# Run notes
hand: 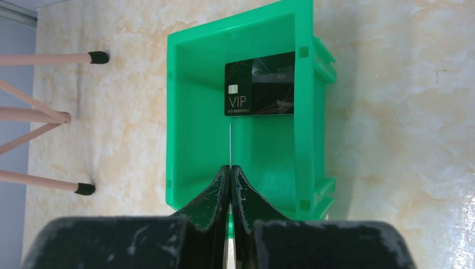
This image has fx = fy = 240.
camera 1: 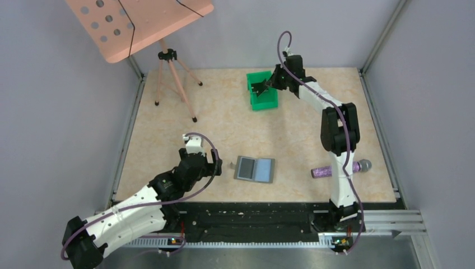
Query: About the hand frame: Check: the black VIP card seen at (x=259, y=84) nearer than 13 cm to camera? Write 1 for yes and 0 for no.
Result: 0
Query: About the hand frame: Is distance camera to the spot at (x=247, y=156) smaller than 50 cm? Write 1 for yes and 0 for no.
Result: 1
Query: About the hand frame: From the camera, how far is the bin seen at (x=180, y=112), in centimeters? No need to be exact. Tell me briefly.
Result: Around 20 cm.
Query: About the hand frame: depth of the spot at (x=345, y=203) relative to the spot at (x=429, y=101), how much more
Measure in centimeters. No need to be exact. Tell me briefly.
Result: About 3 cm further away.
